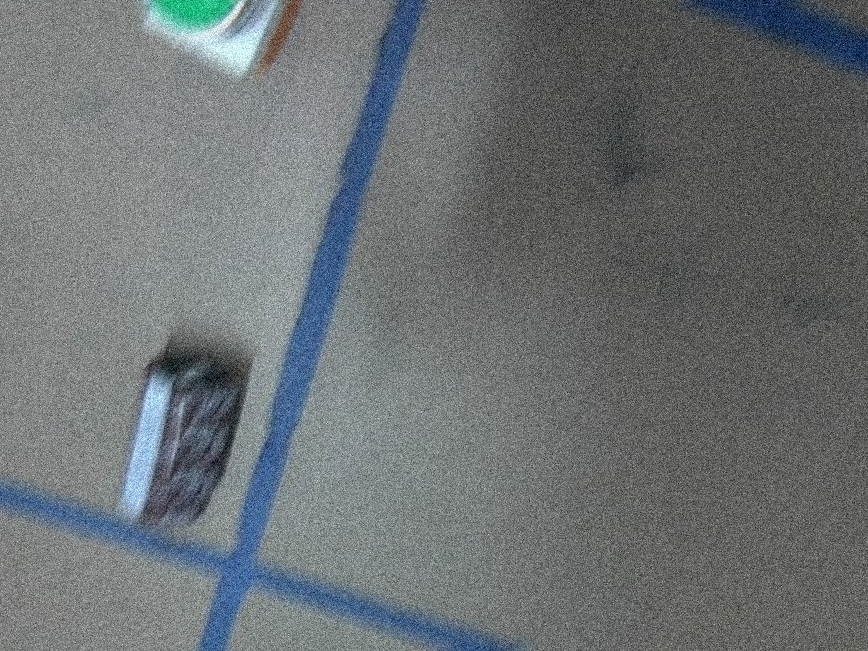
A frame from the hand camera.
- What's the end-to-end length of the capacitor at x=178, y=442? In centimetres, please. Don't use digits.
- Six centimetres
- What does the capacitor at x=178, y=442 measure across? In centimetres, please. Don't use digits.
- Three centimetres
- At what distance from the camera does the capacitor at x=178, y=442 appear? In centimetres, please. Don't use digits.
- Twenty-seven centimetres
